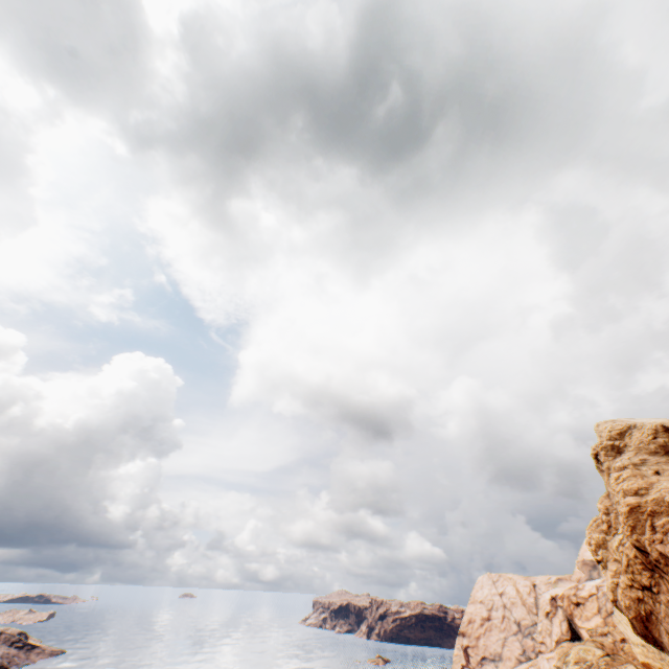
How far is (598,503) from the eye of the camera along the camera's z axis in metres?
34.6

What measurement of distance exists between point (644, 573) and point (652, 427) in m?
16.8

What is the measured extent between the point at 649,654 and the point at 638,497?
62879mm

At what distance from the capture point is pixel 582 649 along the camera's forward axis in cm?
7050

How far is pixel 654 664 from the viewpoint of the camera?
59531mm

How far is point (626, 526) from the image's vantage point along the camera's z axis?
90.7ft

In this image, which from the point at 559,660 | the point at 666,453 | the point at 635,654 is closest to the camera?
the point at 666,453

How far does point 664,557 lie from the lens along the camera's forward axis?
25.1 m

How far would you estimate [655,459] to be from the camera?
115ft

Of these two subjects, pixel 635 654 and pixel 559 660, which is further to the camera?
pixel 559 660

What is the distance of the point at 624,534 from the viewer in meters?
30.2

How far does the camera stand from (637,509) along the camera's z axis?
27500 millimetres

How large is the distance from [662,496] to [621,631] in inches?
2745

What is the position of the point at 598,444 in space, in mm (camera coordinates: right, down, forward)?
(31908, 13332, 40438)

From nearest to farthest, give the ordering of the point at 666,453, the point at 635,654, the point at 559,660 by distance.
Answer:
1. the point at 666,453
2. the point at 635,654
3. the point at 559,660

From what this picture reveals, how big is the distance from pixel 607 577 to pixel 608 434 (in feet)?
53.1

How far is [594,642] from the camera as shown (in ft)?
237

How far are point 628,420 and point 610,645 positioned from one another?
6450 centimetres

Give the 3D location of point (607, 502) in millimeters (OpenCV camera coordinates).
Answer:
(27759, 17037, 33969)

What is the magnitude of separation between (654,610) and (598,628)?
80.4 meters

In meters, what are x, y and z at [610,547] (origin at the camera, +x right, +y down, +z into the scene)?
(25.62, 19.71, 31.00)
